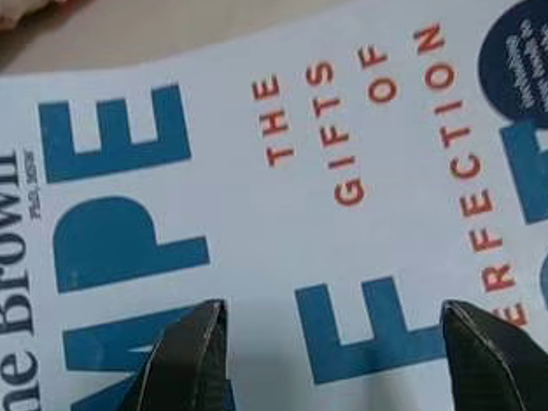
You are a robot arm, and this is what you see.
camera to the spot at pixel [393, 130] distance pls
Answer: 18.8 cm
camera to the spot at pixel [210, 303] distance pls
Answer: 11.7 cm
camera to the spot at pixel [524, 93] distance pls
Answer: 18.2 cm
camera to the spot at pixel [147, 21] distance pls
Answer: 28.6 cm
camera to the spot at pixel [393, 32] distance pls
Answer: 19.7 cm
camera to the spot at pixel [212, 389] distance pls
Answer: 9.8 cm
